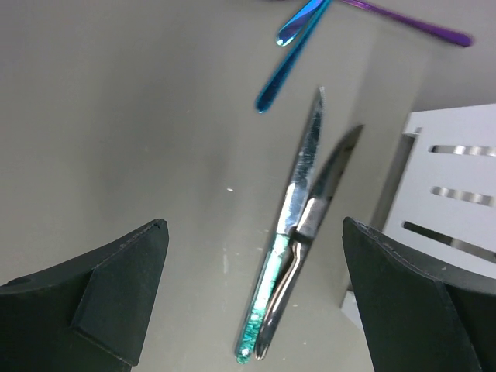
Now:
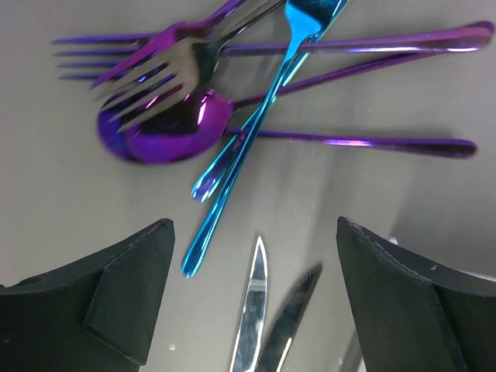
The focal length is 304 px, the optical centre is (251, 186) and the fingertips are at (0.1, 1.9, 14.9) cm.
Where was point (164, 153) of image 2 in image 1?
out of view
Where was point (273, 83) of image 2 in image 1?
out of view
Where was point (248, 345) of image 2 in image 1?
[298, 192]
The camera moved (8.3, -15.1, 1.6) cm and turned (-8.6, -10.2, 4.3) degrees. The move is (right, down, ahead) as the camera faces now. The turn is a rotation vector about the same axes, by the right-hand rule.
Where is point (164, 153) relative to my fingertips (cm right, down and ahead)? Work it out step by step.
In image 1: out of view, so can't triangulate
Depth by eye ≈ 15.0 cm
Right of the camera = (x − centre x) × depth ÷ focal length = (164 − 251) × 15.0 ÷ 304 = -4.3 cm
Down from the camera = (y − centre y) × depth ÷ focal length = (153 − 186) × 15.0 ÷ 304 = -1.6 cm
From the fingertips = (right, down, depth) − fingertips = (-4.3, -1.6, 15.0) − (0.1, 1.9, 14.9) = (-4.4, -3.5, 0.1) cm
Between the fingers? no
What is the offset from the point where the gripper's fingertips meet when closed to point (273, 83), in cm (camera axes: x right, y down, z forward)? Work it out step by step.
In image 1: out of view, so can't triangulate
Depth by eye ≈ 16.6 cm
Right of the camera = (x − centre x) × depth ÷ focal length = (273 − 251) × 16.6 ÷ 304 = 1.2 cm
Down from the camera = (y − centre y) × depth ÷ focal length = (83 − 186) × 16.6 ÷ 304 = -5.6 cm
From the fingertips = (right, down, depth) − fingertips = (1.2, -5.6, 16.6) − (0.1, 1.9, 14.9) = (1.1, -7.5, 1.7) cm
Between the fingers? no
